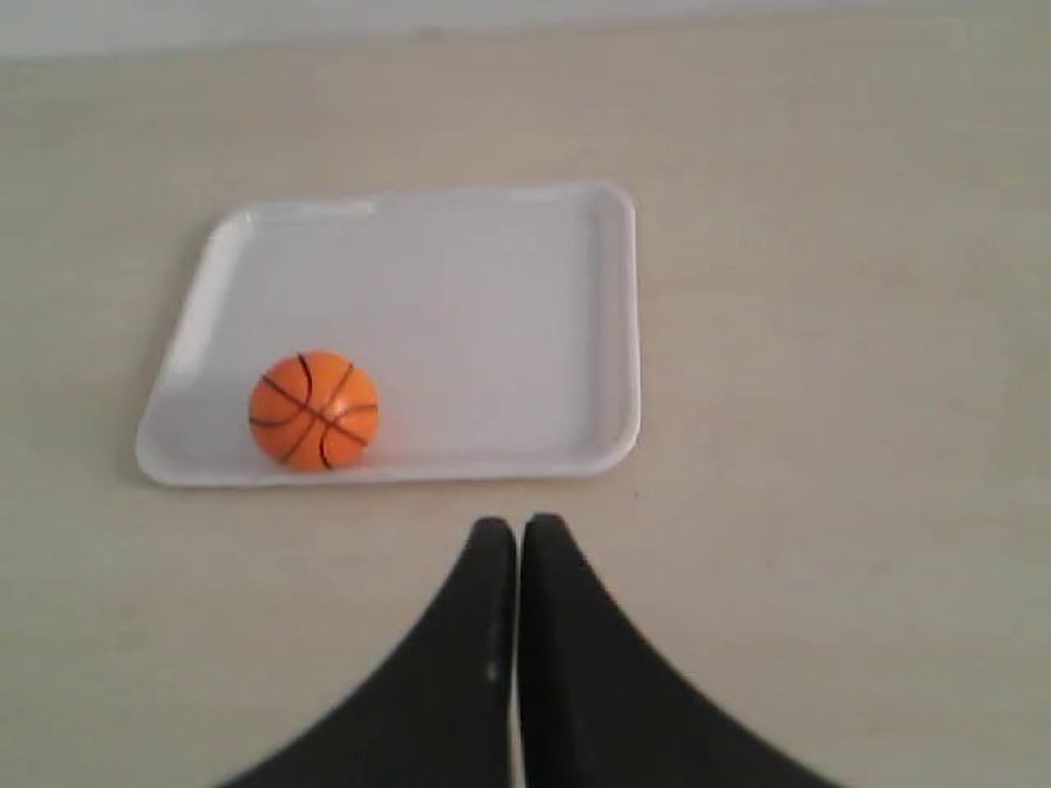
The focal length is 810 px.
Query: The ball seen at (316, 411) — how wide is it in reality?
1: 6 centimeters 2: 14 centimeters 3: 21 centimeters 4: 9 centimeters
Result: 1
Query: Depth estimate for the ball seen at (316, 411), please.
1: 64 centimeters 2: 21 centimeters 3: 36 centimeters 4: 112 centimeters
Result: 3
